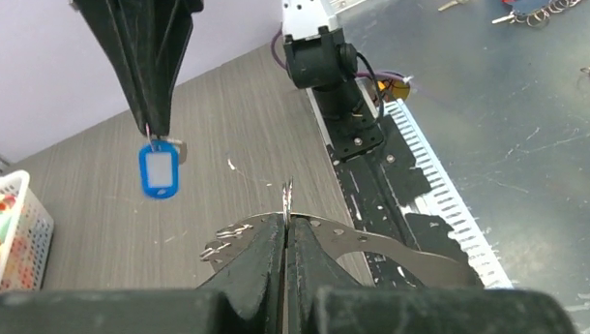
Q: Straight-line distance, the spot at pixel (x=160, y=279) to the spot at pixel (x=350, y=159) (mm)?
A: 316 millimeters
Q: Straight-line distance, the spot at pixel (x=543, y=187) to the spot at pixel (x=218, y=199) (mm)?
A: 429 millimeters
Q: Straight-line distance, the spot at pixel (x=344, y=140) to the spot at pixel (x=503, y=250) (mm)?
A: 252 millimeters
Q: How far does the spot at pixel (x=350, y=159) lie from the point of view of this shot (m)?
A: 0.585 meters
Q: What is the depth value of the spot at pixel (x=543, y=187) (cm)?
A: 46.2 centimeters
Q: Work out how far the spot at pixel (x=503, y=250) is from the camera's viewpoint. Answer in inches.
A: 17.2 inches
